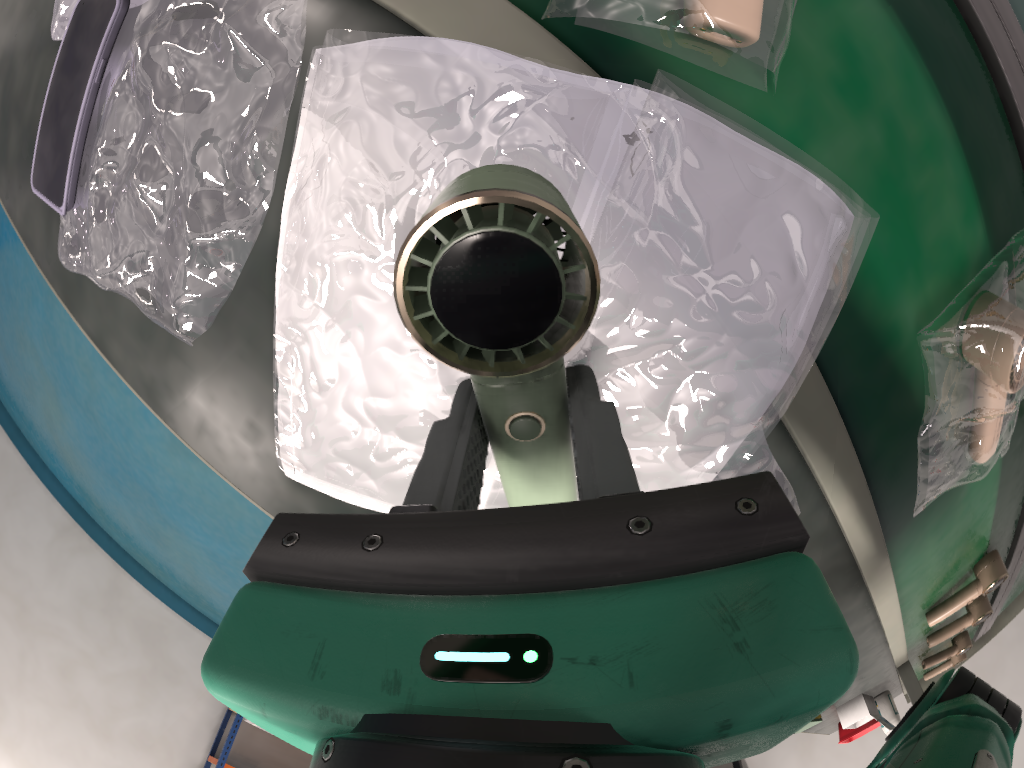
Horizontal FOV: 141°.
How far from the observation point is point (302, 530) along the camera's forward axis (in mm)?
79

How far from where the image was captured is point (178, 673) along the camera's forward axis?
1.557 m

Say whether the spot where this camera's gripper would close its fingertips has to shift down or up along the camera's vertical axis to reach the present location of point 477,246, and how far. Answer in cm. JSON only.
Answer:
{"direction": "up", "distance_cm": 3.6}

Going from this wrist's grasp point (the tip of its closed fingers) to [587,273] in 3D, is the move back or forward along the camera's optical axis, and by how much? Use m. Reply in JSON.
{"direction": "back", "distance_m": 0.065}

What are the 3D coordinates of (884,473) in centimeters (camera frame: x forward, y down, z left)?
(21.3, 6.6, -27.4)

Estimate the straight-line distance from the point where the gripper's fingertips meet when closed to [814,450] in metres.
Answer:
0.172

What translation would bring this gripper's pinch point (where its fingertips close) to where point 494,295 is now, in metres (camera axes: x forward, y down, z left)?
(-0.062, -0.026, 0.011)

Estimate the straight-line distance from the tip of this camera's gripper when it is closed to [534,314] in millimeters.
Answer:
63

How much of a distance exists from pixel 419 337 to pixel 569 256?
0.058 metres

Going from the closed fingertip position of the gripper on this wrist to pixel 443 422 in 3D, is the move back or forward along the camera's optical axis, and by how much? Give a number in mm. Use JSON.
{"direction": "back", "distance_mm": 30}

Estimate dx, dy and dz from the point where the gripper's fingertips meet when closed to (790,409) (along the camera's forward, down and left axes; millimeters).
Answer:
(16, 9, -137)

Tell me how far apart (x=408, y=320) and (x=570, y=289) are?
0.165 ft

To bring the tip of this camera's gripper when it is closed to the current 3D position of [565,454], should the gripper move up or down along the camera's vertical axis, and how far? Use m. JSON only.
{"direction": "down", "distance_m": 0.022}

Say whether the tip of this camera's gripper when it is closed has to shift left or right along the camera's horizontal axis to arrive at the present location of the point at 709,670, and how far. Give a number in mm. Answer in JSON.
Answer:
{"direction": "right", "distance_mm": 19}

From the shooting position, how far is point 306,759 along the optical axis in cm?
173.2

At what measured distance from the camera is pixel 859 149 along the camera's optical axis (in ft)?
0.419

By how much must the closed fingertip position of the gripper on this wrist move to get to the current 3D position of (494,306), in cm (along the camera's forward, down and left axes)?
(-6.0, -2.4, 1.1)

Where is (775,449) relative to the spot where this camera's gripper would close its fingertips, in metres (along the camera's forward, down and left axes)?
(0.042, 0.034, -0.147)

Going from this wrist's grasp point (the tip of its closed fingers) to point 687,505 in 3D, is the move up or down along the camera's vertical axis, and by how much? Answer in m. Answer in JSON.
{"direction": "down", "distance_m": 0.019}

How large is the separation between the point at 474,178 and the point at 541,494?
11.6 cm
